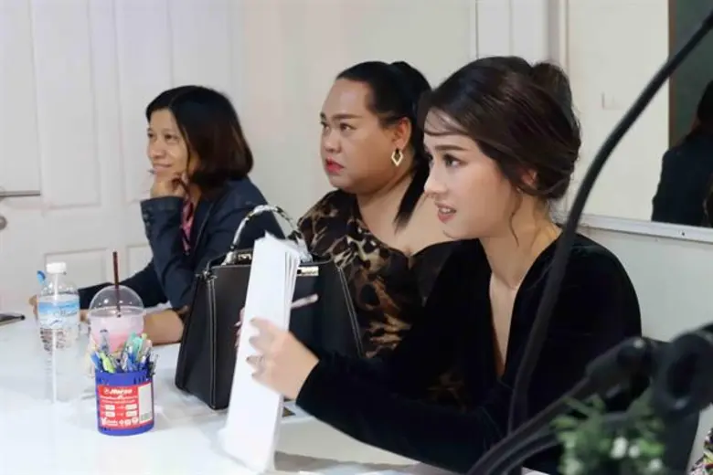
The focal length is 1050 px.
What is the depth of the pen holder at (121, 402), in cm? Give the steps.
Endpoints: (124, 372), (124, 435)
Actual size ~ 9.3 cm
Apparent size = 435 - 372 = 63 px
Depth = focal length * actual size / apparent size = 1050 * 9.3 / 63 = 155.0 cm
